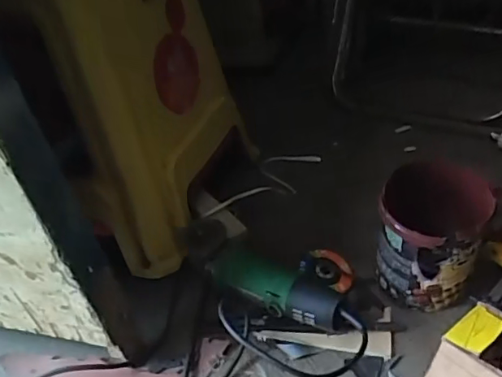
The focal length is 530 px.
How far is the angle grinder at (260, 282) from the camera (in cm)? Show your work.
Edges: (179, 230), (340, 322)
Physical span ≈ 26.1 cm
Span in the image = sqrt((340 - 179)^2 + (322 - 230)^2) = 185 px
Distance = focal length * physical span / span in the image = 530 * 26.1 / 185 = 74.8 cm
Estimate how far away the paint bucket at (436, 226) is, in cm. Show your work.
Edges: (433, 161), (433, 311)
Physical span ≈ 19.9 cm
Span in the image = 311 - 161 = 150 px
Distance = focal length * physical span / span in the image = 530 * 19.9 / 150 = 70.3 cm
